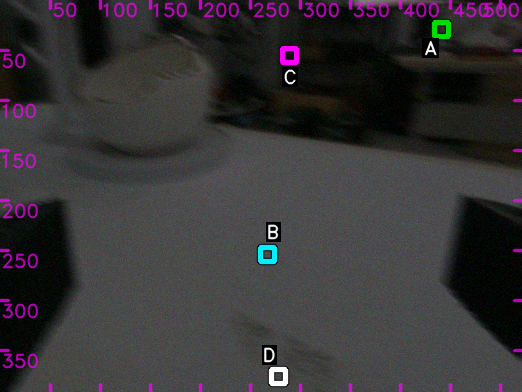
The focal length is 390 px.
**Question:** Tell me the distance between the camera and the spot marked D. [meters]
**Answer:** ~0.16 metres.

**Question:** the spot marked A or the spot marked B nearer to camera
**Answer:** The spot marked B.

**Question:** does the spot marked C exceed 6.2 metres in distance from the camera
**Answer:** No.

